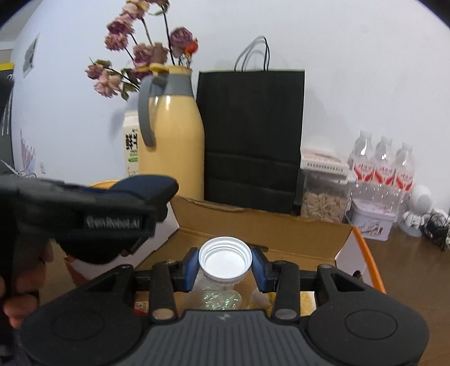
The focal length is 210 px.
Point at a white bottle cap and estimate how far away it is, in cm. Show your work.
Pixel: (224, 257)
Endpoints: (225, 236), (225, 285)
Apparent size = 285 - 236 = 49 px
Actual size ≈ 3.2 cm
Depth = focal length * actual size / apparent size = 210 * 3.2 / 49 = 13.7 cm
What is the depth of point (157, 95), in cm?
33.7
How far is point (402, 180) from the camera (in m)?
0.375
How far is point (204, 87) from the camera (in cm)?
43.9
